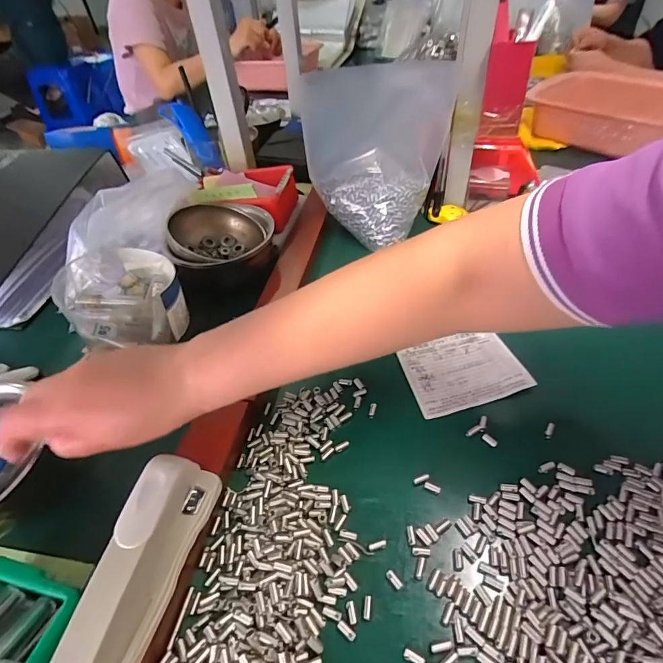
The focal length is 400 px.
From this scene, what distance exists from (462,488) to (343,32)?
1645 millimetres

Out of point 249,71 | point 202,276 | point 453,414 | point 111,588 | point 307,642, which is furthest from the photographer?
point 249,71

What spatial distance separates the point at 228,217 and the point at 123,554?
383 mm

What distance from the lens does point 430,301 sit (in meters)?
0.27

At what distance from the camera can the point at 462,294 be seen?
260mm

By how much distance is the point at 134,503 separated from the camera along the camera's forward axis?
0.812ft

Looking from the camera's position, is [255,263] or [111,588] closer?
[111,588]

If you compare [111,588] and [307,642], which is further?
[307,642]

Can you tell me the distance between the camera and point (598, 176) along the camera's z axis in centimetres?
20.4

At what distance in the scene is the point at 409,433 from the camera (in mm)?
348

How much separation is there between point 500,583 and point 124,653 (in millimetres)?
229

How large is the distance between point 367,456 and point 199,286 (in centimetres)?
26.7

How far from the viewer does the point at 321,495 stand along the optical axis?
31.4 centimetres

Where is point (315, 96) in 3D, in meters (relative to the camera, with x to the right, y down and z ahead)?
(-0.017, -0.275, 0.466)

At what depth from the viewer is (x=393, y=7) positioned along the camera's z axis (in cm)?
122.0

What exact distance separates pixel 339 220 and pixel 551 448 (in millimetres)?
371

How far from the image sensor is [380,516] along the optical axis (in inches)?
11.96

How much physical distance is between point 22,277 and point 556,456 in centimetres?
58.7

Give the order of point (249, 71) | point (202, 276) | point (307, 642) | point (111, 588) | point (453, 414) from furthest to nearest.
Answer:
1. point (249, 71)
2. point (202, 276)
3. point (453, 414)
4. point (307, 642)
5. point (111, 588)

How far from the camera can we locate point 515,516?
0.948ft

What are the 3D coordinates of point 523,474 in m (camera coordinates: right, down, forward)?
(0.153, 0.113, 0.310)

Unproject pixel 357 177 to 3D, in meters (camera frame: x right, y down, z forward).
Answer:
(0.036, -0.199, 0.512)
